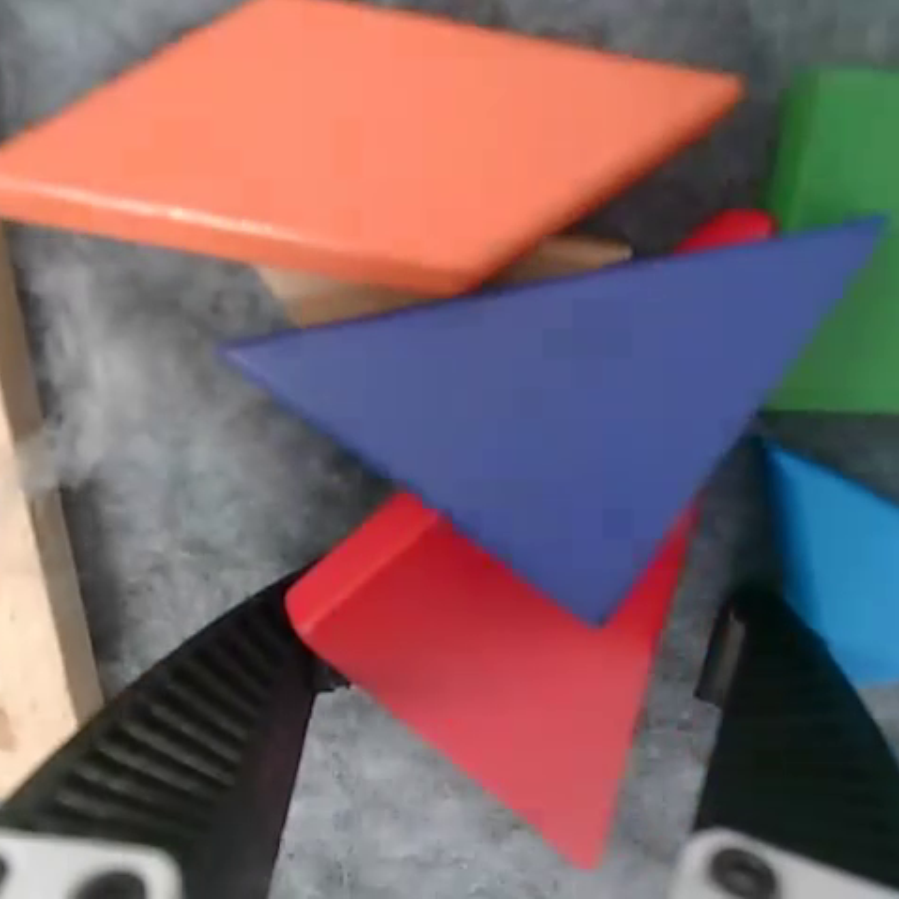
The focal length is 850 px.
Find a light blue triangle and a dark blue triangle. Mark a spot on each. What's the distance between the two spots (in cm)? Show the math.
Light blue triangle: pixel (890, 584), depth ≈ 10.3 cm
Dark blue triangle: pixel (562, 411), depth ≈ 7.9 cm
Offset in the image plane ≈ 4.9 cm
Depth offset = 10.3 − 7.9 = 2.4 cm
Total distance = √(offset in the image plane² + depth offset²) = √(4.9² + 2.4²) = 5.5 cm
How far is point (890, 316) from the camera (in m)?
0.089
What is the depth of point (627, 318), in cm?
7.9
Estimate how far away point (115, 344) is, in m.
0.105
